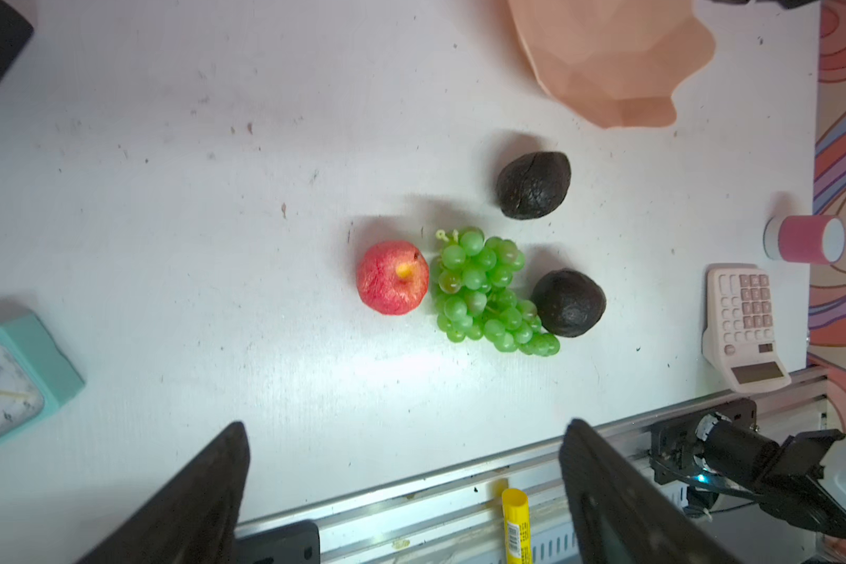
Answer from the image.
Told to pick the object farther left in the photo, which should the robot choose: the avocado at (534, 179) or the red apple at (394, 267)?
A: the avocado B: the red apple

B

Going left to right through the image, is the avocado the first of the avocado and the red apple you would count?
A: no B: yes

A

